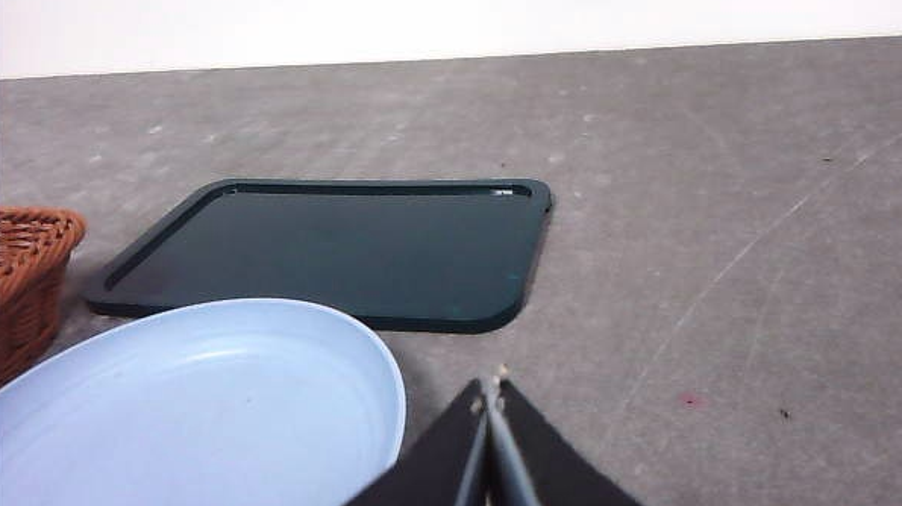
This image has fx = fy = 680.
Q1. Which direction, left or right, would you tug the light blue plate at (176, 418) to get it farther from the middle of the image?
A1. left

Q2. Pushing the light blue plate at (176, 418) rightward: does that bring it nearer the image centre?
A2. yes

